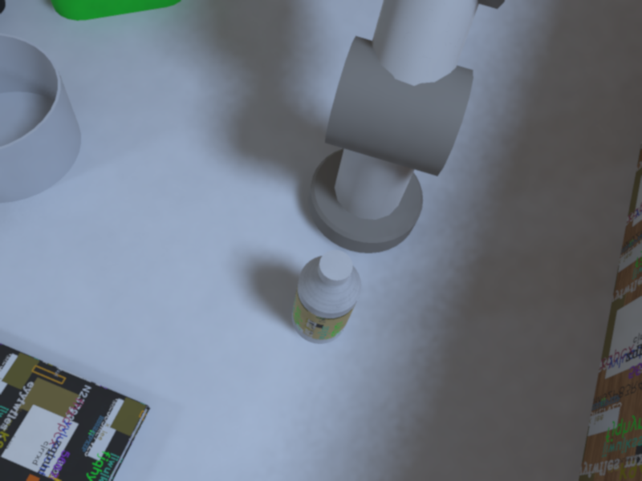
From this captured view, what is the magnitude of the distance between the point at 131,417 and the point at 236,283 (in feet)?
0.577

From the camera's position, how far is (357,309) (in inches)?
25.11

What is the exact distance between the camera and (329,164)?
68.2cm

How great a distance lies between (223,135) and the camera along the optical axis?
2.384ft

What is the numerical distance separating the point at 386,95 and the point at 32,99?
48.0 centimetres

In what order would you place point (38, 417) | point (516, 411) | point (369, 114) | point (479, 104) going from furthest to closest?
point (479, 104) → point (516, 411) → point (38, 417) → point (369, 114)

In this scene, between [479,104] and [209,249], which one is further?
[479,104]

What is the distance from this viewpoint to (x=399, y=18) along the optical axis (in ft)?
1.551

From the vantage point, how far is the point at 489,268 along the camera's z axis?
2.234 feet

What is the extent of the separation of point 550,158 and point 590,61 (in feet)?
0.703

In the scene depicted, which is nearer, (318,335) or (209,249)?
(318,335)

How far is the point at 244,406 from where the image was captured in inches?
22.68

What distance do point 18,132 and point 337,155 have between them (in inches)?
15.31

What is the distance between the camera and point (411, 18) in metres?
0.466

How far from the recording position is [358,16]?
855 mm

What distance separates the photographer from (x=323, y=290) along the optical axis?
51.8cm

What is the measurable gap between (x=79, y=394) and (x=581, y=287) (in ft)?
1.877

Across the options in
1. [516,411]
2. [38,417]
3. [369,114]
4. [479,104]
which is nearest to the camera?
[369,114]

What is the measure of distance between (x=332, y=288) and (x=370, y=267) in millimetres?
157

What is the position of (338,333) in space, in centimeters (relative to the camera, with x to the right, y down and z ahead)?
(1.8, 10.0, 60.4)

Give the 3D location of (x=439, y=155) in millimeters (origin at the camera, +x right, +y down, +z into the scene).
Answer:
(106, -76, 507)

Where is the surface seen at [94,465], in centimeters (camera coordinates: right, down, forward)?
(-20.8, 20.7, 52.0)
